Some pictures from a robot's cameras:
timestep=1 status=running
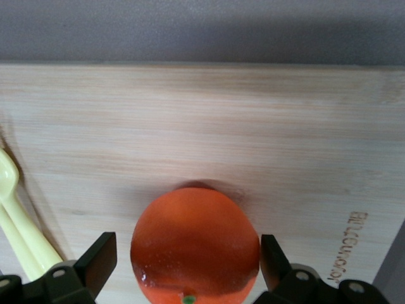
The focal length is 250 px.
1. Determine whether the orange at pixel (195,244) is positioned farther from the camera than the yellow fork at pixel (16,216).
No
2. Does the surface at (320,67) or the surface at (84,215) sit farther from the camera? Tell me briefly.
I think the surface at (84,215).
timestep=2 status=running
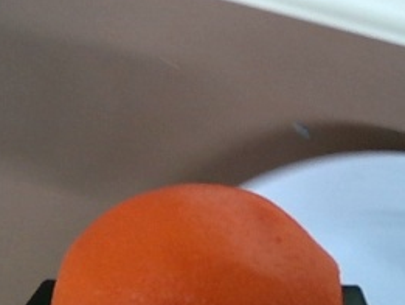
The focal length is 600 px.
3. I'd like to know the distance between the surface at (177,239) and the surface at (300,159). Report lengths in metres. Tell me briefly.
approx 0.165 m
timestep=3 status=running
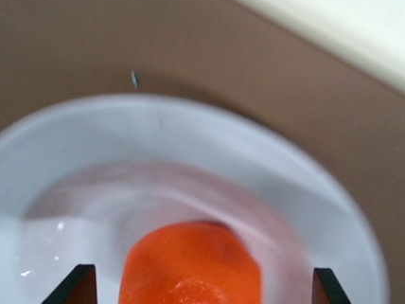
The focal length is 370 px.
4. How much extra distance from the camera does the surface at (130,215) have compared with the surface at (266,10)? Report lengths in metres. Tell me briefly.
It's 0.048 m farther away.
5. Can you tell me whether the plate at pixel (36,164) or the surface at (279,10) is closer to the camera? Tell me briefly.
The surface at (279,10), I think.
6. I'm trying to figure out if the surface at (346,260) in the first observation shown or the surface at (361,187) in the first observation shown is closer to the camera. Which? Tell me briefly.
The surface at (361,187) in the first observation shown, by the look of it.
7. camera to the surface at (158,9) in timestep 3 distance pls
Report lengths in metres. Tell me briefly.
0.158 m, roughly.
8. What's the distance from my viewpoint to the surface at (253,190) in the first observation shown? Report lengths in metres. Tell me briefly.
That's 0.155 m.
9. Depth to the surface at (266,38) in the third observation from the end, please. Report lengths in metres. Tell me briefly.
It's roughly 0.125 m from the lens.
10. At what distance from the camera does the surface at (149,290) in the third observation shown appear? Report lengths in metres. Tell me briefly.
Estimated at 0.158 m.
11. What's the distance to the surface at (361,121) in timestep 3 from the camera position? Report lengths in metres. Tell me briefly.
Close to 0.161 m.
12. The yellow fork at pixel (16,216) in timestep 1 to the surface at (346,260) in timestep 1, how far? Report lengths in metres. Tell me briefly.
It's about 0.244 m.
